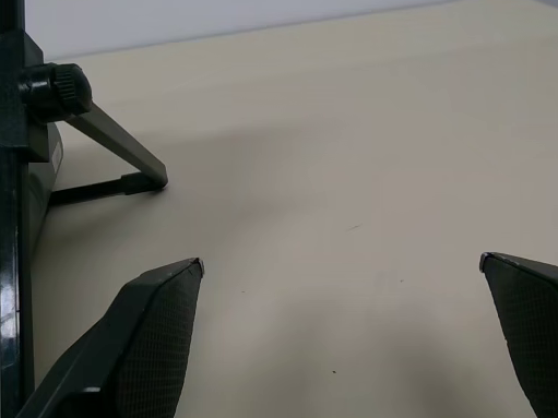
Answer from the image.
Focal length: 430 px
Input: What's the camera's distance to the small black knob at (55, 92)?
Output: ~111 mm
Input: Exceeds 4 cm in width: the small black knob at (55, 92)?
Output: no
